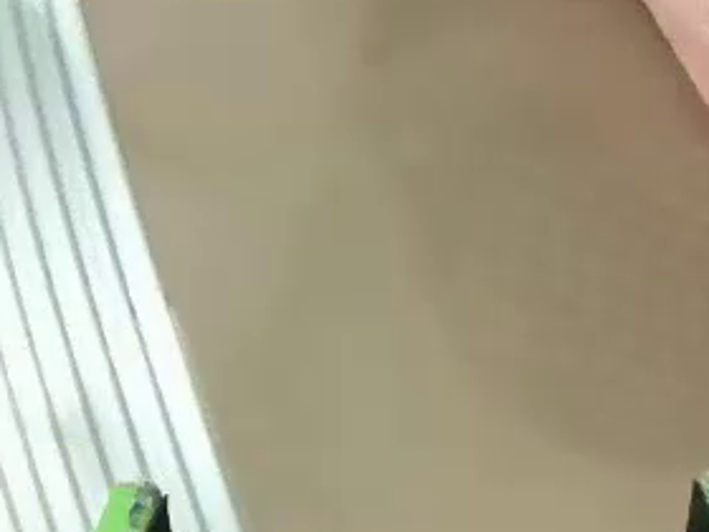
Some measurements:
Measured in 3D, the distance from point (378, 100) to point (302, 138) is 0.057 meters.
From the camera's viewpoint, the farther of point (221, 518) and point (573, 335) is point (221, 518).
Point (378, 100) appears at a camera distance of 0.605 meters.
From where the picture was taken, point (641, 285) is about 0.573 meters away.
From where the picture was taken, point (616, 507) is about 0.548 meters away.
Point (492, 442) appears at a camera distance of 0.560 meters.
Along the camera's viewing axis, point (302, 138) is 0.602 meters out.
